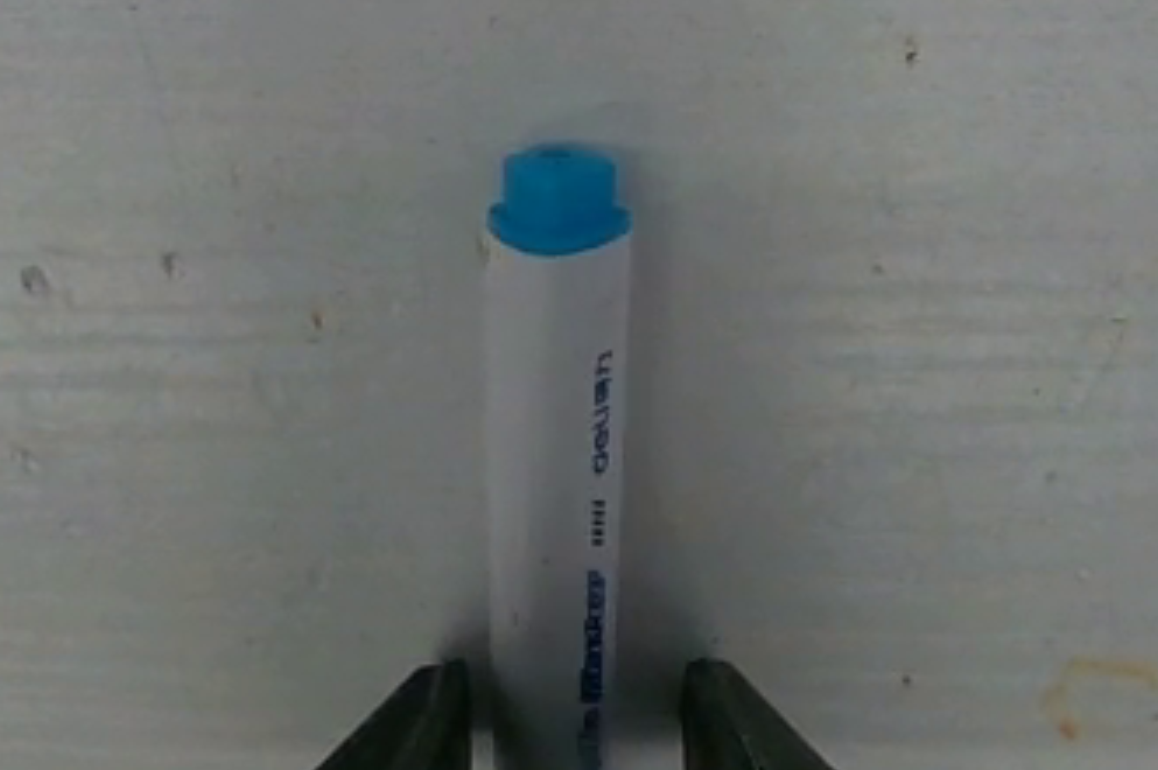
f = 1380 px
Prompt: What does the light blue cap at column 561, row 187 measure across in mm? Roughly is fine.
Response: Looks like 10mm.

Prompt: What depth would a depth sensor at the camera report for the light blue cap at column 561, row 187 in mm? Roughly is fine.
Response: It's about 119mm away.

